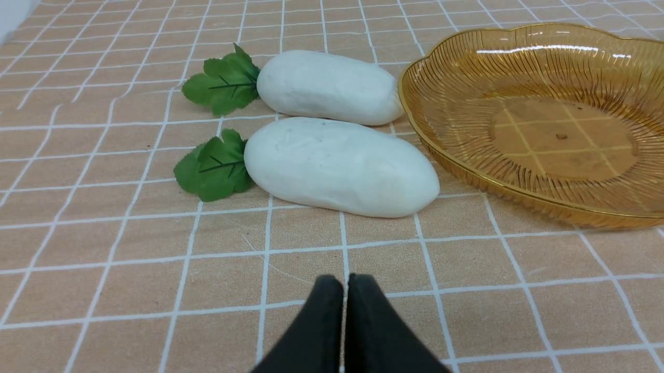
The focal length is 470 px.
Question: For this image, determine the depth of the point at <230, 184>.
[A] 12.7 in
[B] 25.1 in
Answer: [A] 12.7 in

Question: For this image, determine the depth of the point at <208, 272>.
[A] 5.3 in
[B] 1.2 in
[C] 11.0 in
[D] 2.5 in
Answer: [C] 11.0 in

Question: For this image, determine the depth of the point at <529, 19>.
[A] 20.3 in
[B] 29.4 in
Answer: [A] 20.3 in

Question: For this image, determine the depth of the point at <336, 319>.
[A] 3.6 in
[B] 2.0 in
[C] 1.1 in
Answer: [A] 3.6 in

